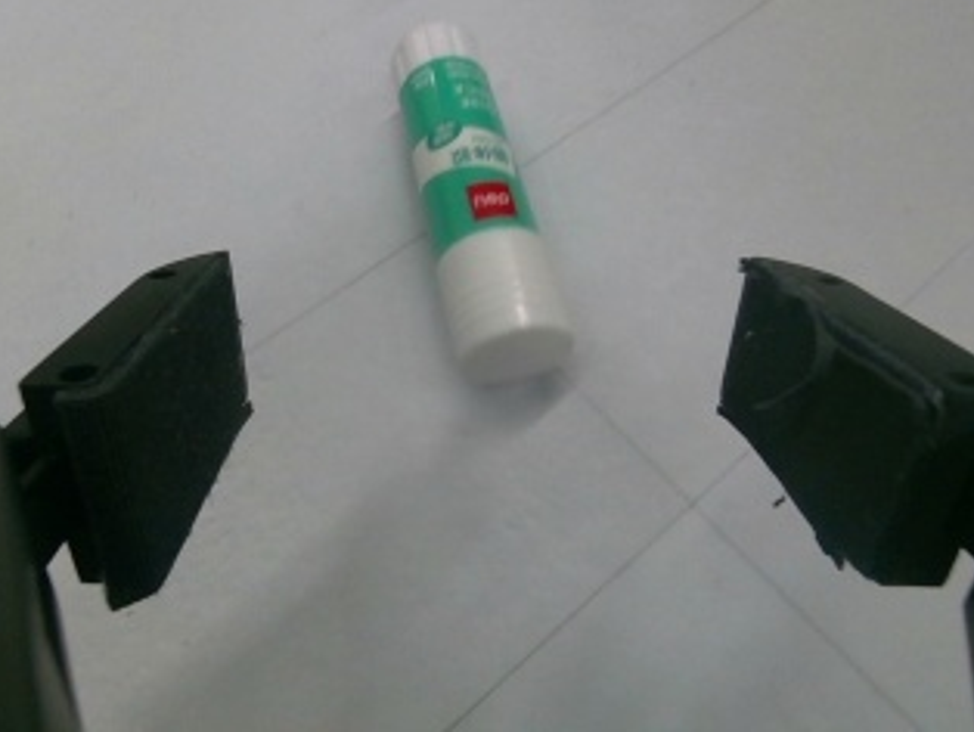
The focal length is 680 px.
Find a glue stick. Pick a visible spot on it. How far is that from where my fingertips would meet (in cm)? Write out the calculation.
Where the fingertips would meet: at (470, 330), depth ≈ 10.8 cm
Glue stick: at (507, 314), depth ≈ 13.6 cm
Ahead = object depth - fingertip depth = 13.6 - 10.8 = 2.8 cm
Right of the fingertips ≈ 0.9 cm
Down from the fingertips ≈ -0.5 cm
Distance = sqrt(ahead^2 + right^2 + down^2) = sqrt(2.8^2 + 0.9^2 + (-0.5)^2) = 3.0 cm
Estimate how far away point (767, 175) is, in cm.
17.7
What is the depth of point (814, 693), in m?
0.122
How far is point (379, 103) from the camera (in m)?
0.196
